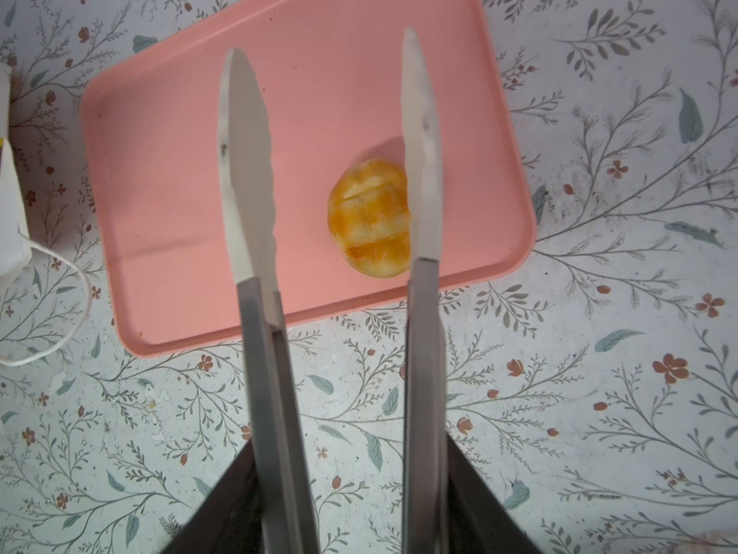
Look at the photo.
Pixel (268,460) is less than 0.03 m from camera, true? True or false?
False.
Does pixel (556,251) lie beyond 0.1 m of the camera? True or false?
True.
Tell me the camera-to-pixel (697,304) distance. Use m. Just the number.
0.221
